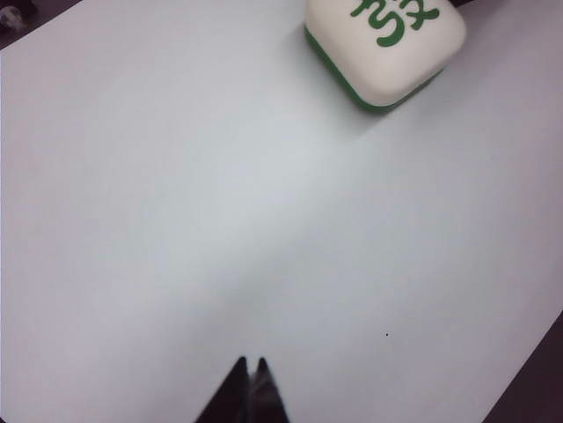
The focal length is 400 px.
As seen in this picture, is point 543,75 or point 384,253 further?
point 543,75

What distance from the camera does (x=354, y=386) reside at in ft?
0.933

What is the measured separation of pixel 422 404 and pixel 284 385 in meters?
0.100

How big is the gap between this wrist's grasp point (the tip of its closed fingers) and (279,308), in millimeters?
198

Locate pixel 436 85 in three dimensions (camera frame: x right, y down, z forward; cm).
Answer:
(12.5, -10.8, 33.9)

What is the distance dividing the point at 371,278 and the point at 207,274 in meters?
0.122

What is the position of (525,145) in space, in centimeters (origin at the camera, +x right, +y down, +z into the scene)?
(19.8, -5.6, 33.6)

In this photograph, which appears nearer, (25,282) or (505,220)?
(25,282)

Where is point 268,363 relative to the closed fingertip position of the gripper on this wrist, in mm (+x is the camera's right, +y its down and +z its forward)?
(-5, 68, 187)

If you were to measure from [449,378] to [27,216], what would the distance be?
325 millimetres

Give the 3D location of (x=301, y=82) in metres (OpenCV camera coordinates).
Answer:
(0.010, -0.107, 0.328)

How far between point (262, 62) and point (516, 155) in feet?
0.735

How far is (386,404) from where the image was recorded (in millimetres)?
284

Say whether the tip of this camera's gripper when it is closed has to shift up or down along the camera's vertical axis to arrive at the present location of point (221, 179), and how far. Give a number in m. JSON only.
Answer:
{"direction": "up", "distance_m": 0.063}

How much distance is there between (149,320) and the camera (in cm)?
28.0

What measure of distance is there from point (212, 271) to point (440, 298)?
0.172m

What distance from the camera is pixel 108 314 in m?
0.278

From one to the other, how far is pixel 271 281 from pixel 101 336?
122mm

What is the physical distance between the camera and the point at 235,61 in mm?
327

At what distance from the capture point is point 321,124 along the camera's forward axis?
322mm

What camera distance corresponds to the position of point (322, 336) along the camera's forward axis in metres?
0.289

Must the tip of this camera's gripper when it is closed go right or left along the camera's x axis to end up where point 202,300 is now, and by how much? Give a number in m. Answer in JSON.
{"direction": "left", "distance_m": 0.052}

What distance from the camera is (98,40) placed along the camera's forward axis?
1.046 feet

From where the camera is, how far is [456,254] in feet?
1.020

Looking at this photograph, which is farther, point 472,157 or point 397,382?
point 472,157
